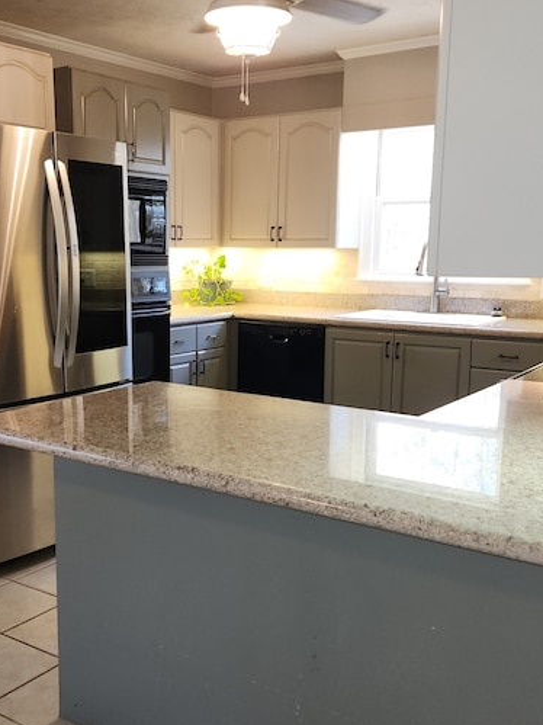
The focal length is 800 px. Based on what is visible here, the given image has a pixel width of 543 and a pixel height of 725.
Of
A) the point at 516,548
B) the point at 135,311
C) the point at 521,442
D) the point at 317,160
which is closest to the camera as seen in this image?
the point at 516,548

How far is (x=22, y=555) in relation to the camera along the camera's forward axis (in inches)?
133

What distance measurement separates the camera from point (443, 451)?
177 centimetres

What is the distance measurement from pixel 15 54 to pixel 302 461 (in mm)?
2723

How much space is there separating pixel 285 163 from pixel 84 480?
3660 mm

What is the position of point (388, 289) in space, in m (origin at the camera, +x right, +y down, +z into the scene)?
(0.76, -0.47, 5.29)

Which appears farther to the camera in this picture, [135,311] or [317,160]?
[317,160]

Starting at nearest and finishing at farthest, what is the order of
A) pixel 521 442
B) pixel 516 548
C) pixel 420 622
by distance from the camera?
pixel 516 548 → pixel 420 622 → pixel 521 442

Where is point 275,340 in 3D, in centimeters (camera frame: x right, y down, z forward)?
(2, -13, 503)

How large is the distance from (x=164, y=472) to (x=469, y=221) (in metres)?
0.76

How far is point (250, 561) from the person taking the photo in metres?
1.77

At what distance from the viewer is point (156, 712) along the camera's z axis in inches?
78.5

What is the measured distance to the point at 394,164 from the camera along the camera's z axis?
5295 mm

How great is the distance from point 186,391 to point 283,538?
0.72m

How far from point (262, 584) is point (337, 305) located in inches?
151

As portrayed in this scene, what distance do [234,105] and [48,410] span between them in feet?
13.5

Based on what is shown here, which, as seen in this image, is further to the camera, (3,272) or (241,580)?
(3,272)

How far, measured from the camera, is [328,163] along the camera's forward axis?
16.7 feet

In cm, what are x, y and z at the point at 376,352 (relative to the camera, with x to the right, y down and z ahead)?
(60, -5, 463)

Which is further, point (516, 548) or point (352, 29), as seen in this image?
point (352, 29)

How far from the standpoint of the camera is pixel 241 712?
6.03ft

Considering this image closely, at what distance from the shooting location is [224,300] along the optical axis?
5742 mm

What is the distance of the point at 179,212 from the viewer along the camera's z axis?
519 cm
